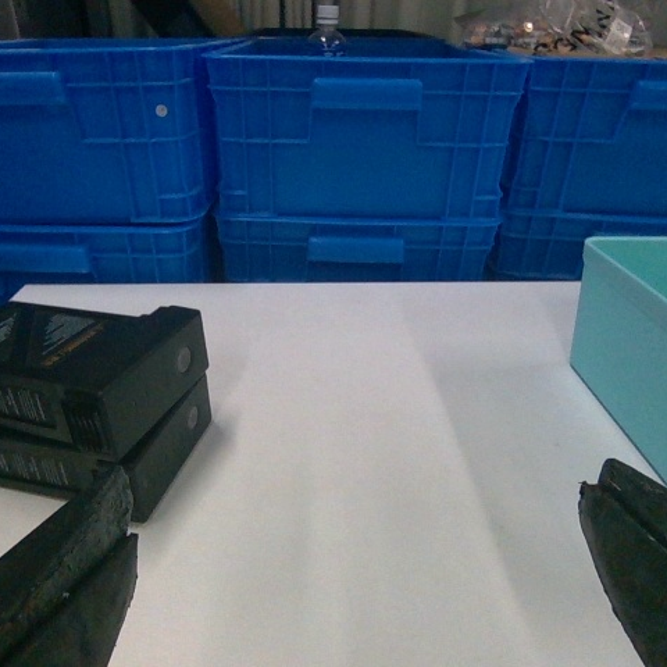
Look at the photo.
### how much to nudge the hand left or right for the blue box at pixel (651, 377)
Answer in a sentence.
Relative to the jaws, the side-to-side position of the blue box at pixel (651, 377) is 19.4 centimeters to the right.

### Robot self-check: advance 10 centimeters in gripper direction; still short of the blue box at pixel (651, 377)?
Yes.

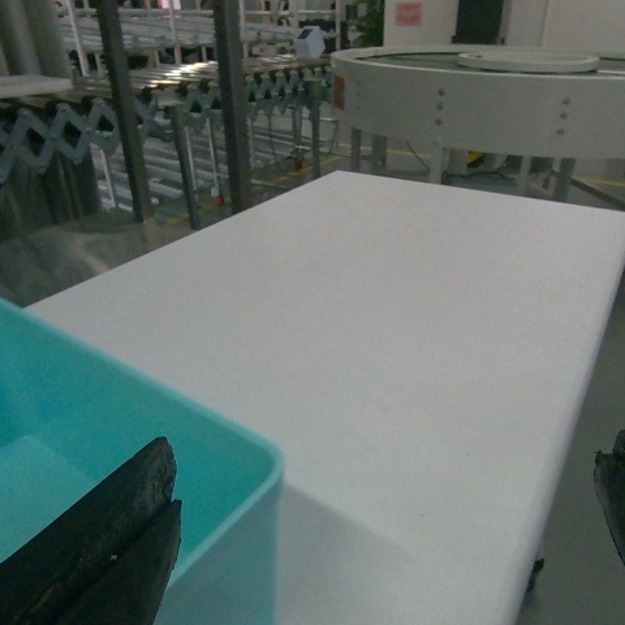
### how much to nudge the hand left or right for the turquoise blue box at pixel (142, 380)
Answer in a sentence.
Relative to the jaws, the side-to-side position of the turquoise blue box at pixel (142, 380) is 9.8 centimeters to the left.

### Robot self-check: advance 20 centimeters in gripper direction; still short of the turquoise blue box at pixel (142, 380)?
No.

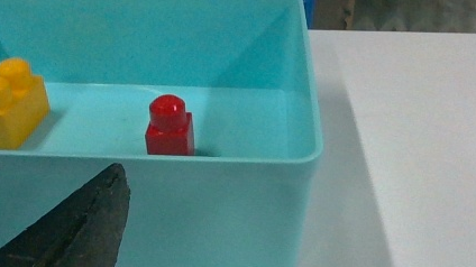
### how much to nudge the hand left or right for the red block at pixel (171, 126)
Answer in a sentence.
Relative to the jaws, the side-to-side position of the red block at pixel (171, 126) is 8.2 centimeters to the left.

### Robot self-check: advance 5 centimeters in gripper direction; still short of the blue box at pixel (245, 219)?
Yes.

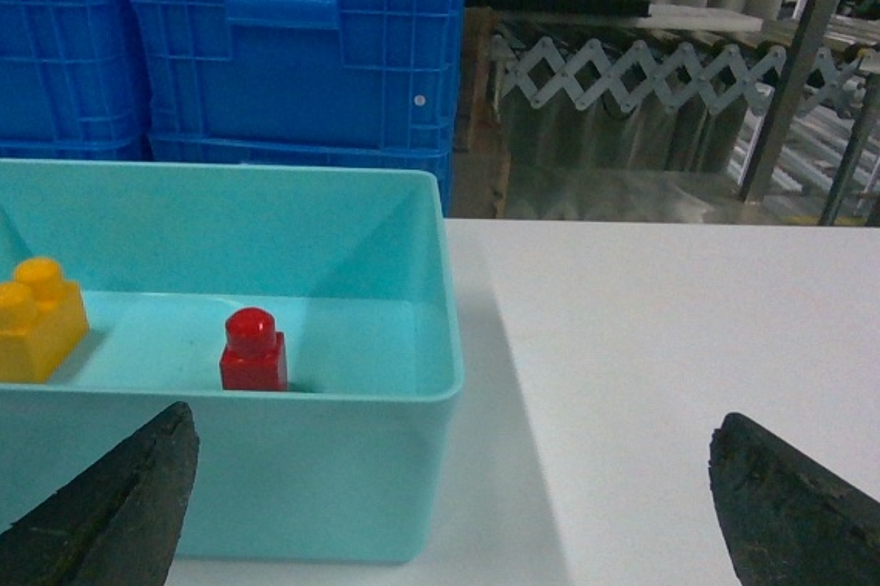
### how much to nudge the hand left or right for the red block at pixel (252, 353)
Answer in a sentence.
Relative to the jaws, the side-to-side position of the red block at pixel (252, 353) is 8.4 centimeters to the left.

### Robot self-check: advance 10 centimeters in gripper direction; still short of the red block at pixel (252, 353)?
Yes.

